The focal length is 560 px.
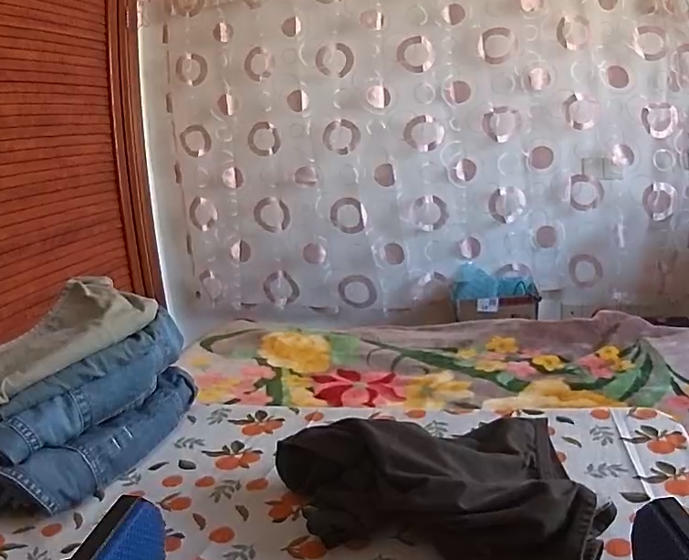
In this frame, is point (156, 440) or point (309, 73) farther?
point (309, 73)

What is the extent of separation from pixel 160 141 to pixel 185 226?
402mm

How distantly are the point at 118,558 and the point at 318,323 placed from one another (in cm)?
228.9

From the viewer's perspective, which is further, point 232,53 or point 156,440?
point 232,53

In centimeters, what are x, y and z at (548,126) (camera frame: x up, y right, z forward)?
(60.2, 76.4, 199.2)

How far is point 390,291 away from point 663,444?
188.9 cm

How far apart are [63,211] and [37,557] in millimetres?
1061

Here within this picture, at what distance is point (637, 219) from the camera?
1.96 metres

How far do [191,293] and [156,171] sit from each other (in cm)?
57.8

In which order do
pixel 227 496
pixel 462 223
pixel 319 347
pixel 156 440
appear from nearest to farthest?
pixel 227 496, pixel 156 440, pixel 319 347, pixel 462 223

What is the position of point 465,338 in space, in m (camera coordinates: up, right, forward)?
(-0.152, 0.318, 1.442)

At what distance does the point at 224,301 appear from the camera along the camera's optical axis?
246.2 centimetres

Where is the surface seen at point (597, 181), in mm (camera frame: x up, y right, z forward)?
(398, 957, 1979)

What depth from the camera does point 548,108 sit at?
6.493ft

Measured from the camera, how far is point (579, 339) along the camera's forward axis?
52.88 inches

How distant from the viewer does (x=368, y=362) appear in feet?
4.39

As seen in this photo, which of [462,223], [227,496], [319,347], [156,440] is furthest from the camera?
[462,223]

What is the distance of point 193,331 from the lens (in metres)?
2.54

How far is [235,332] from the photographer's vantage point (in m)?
1.58

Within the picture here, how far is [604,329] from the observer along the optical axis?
1.38 m

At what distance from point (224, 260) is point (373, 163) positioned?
0.77 meters

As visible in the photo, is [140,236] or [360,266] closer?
[140,236]

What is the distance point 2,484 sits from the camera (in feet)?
1.32
